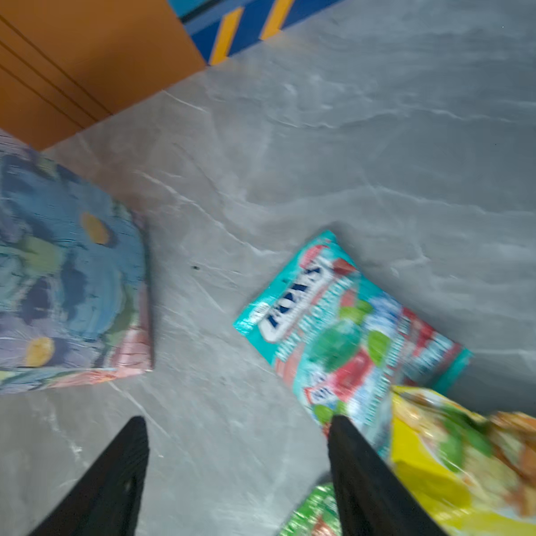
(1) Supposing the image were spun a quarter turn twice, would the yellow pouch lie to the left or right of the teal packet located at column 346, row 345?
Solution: left
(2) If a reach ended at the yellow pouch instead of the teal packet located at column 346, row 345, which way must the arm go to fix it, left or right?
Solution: left
